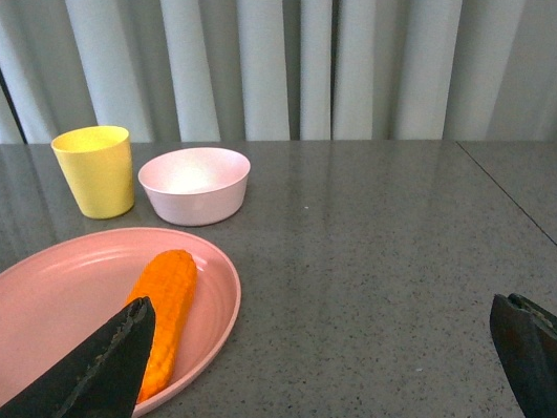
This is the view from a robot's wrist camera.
Estimate depth: the plate located at (36, 312). Use m. Roughly is fine.
0.32
Estimate depth: the cup located at (94, 170). Use m. Roughly is fine.
0.41
Estimate depth: the surface at (545, 138). Use m. Roughly is fine.
0.70
Estimate depth: the surface at (145, 413). Use m. Roughly is fine.
0.25
Estimate depth: the surface at (234, 415). Use m. Roughly is fine.
0.25
